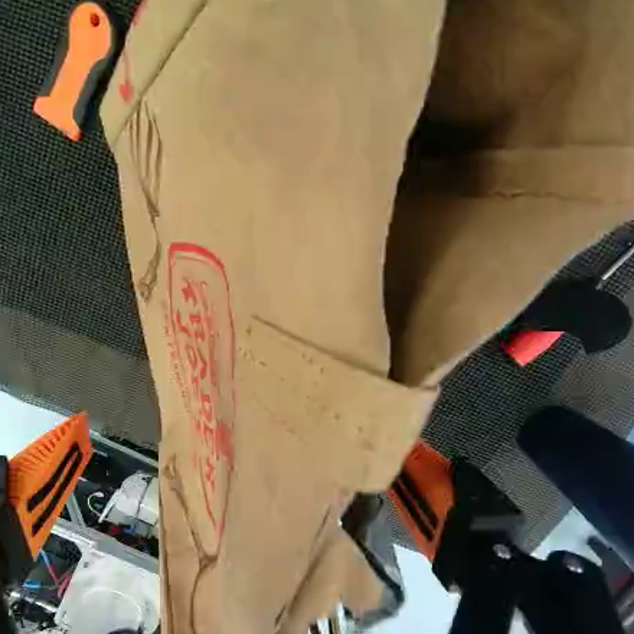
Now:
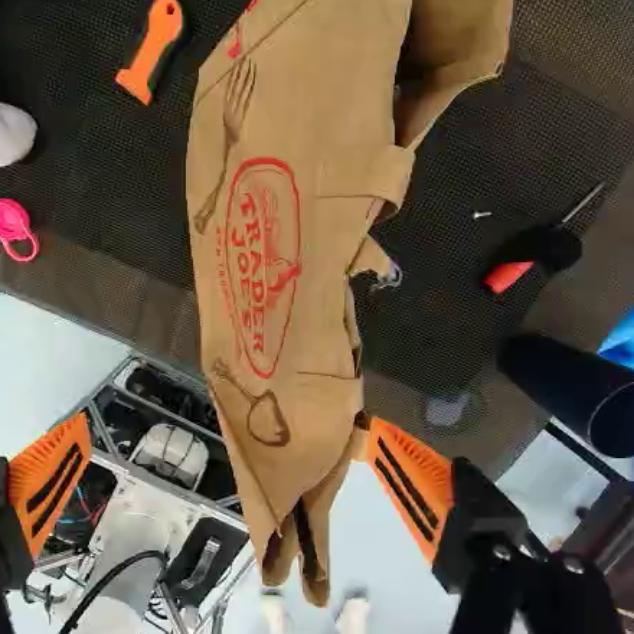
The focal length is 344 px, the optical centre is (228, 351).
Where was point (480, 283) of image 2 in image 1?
[502, 348]
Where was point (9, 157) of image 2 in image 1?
out of view
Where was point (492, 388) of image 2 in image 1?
[511, 467]
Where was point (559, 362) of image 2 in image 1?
[601, 461]
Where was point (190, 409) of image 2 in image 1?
hidden
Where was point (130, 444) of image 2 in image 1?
[102, 498]
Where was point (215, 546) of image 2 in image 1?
hidden
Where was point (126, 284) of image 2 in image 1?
[66, 351]
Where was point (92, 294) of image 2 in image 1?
[28, 363]
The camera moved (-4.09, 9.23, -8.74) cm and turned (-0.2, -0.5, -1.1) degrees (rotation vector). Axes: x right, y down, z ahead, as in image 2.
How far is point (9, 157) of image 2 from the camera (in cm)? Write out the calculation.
Same point in image 1: out of view, so can't triangulate
Depth ≈ 41.3 cm
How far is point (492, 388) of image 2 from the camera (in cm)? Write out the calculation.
Same point in image 1: (511, 467)
Lens distortion: small
Without the rotation = (511, 467) rotated by (0.2, 0.5, 1.1) degrees = (513, 472)
Disparity in y = 472 - 388 = 84 px
Pixels from centre = 472 - 351 = 121 px
Depth = (focal length * move down - pixels from centre * move ahead) / disparity = (344 * 9.23 - 121 * (-8.74)) / 84 = (3175.12 - (-1057.54)) / 84 = 4232.66 / 84 = 50.4 cm
